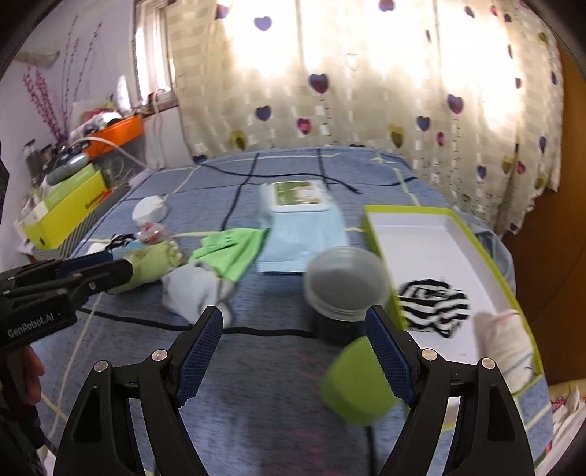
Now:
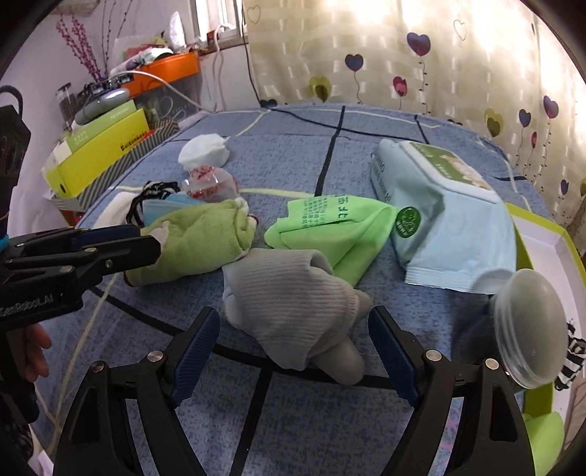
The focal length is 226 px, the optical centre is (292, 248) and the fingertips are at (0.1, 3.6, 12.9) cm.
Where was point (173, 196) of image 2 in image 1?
[131, 244]
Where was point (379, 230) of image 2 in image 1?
[251, 246]
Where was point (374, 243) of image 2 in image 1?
[248, 255]
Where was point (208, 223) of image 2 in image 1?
[153, 255]
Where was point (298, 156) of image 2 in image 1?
[214, 205]
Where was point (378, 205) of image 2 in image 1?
[249, 231]
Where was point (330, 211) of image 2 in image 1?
[221, 240]
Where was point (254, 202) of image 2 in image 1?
[183, 242]
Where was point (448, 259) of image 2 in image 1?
[285, 253]
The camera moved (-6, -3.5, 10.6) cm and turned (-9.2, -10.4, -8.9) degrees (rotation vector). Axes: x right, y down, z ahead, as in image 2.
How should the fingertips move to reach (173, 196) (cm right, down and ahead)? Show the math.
In image 1: (131, 244)
Lens distortion: too large to triangulate
Estimated depth ≈ 20.6 cm
Right of the camera ≈ -12.4 cm
Down from the camera ≈ -5.4 cm
Offset = (right, down, depth) − fingertips = (-12.4, -5.4, 20.6) − (0.1, 3.6, 12.9) = (-12.5, -9.0, 7.7) cm
Between the fingers? no
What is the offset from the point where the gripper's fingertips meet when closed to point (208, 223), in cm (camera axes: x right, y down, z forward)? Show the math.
In image 1: (153, 255)
Lens distortion: too large to triangulate
Estimated depth ≈ 13.3 cm
Right of the camera ≈ -5.2 cm
Down from the camera ≈ -1.6 cm
Offset = (right, down, depth) − fingertips = (-5.2, -1.6, 13.3) − (0.1, 3.6, 12.9) = (-5.3, -5.2, 0.4) cm
Between the fingers? no
